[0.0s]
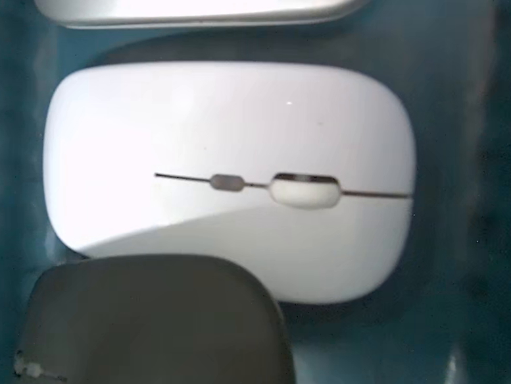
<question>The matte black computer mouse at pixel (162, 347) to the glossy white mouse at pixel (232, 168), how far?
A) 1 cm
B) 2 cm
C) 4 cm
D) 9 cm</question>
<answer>C)</answer>
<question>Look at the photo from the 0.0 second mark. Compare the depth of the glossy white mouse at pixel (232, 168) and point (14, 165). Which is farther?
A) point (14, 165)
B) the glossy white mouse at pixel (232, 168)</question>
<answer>A)</answer>
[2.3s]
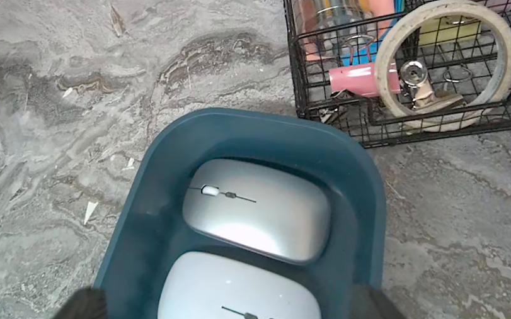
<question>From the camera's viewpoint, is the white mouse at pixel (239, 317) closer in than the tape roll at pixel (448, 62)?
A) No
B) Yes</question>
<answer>B)</answer>
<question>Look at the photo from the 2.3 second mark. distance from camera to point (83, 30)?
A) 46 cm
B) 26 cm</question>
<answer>A)</answer>
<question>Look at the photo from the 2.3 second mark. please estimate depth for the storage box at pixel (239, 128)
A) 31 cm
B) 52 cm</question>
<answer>A)</answer>
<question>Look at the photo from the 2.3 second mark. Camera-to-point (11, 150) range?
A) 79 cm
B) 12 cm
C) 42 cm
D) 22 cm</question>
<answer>C)</answer>
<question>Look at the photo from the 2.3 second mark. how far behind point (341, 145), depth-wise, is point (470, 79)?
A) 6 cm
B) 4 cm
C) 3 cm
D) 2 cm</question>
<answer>A)</answer>
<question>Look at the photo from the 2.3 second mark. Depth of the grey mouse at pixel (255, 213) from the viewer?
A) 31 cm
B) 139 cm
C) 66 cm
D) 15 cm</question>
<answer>A)</answer>
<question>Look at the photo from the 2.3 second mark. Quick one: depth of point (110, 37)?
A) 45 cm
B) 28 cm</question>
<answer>A)</answer>
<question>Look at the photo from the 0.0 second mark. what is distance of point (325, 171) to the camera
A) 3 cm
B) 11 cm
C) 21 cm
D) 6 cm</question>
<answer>B)</answer>
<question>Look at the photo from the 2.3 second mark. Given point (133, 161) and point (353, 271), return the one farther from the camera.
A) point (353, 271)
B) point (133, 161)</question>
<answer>B)</answer>
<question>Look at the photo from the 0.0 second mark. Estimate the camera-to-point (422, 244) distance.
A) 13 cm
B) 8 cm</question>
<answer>A)</answer>
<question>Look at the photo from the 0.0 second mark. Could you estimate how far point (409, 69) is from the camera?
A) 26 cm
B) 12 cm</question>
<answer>B)</answer>
